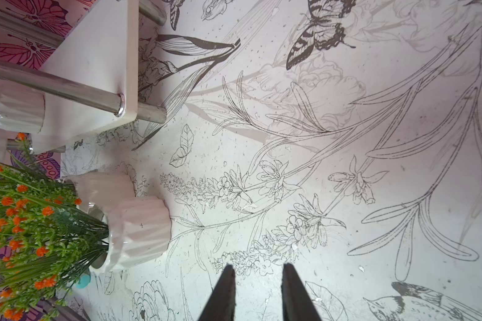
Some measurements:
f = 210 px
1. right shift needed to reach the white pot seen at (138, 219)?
nope
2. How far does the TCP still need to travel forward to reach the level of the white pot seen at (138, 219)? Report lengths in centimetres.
15.2
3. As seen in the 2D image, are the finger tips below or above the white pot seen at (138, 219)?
below
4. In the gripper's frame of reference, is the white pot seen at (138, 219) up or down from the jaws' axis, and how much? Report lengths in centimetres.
10.4 down
